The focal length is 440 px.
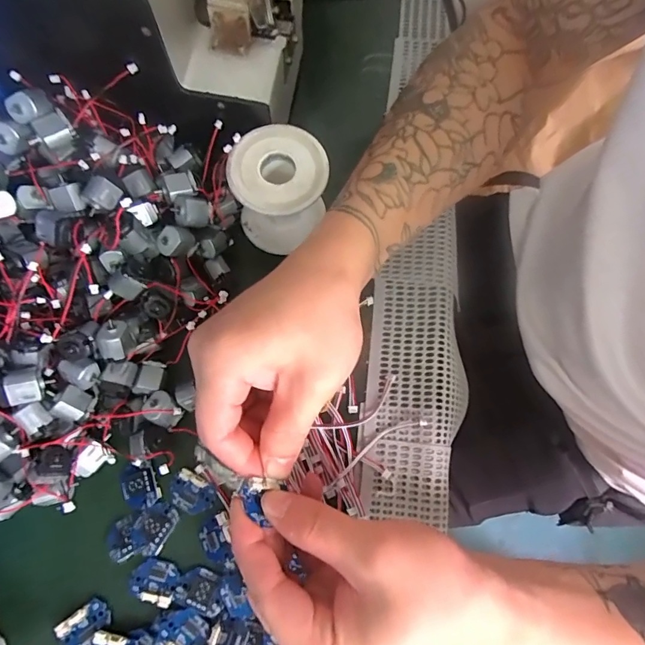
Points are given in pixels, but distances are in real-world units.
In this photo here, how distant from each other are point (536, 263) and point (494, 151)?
113 mm

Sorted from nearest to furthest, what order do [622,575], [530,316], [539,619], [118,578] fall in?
[539,619] < [622,575] < [118,578] < [530,316]

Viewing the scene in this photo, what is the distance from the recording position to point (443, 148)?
263mm

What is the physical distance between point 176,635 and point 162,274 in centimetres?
21.8

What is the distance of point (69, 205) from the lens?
0.885 ft

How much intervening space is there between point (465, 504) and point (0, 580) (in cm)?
36.3

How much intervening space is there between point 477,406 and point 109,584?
1.005 ft

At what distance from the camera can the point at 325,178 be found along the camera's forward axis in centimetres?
27.7

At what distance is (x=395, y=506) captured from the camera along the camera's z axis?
28.3 cm

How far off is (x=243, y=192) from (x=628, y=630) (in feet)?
1.024

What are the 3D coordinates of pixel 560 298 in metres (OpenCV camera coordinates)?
(0.179, -0.018, 0.326)

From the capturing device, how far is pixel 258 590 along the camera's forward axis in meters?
0.189

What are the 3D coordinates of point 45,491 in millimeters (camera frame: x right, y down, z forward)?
(-166, 101, 261)

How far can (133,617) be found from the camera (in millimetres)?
265

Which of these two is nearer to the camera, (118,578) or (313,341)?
(313,341)

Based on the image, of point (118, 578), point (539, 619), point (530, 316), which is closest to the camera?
point (539, 619)

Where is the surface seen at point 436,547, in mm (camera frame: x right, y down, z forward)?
(52, 102, 198)

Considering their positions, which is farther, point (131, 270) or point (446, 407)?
point (446, 407)

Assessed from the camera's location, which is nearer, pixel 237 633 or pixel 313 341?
pixel 313 341

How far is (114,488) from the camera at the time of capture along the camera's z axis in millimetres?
284

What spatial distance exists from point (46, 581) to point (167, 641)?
8.6 centimetres

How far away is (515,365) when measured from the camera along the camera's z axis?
0.385 m

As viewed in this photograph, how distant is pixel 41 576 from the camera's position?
270 millimetres
